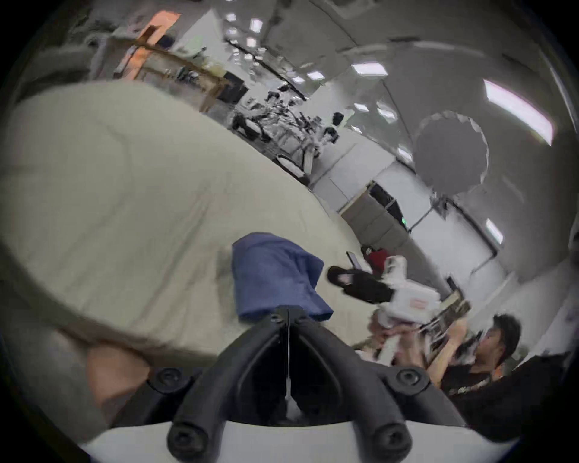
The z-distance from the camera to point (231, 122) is 316.0 centimeters.
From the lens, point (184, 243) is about 22.1 centimeters away.
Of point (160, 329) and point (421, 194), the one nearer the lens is point (160, 329).
